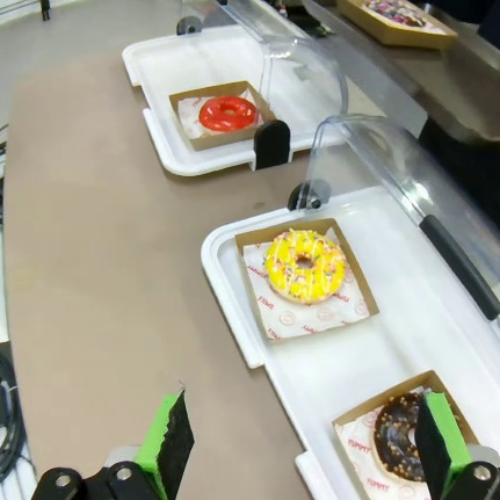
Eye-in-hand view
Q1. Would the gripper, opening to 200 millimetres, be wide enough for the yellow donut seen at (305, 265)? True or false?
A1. True.

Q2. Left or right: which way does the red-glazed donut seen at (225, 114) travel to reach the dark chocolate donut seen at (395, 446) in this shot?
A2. Right.

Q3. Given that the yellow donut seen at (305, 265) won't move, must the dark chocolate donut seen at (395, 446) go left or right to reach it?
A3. Left.

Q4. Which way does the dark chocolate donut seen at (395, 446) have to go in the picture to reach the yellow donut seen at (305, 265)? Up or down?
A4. Up.

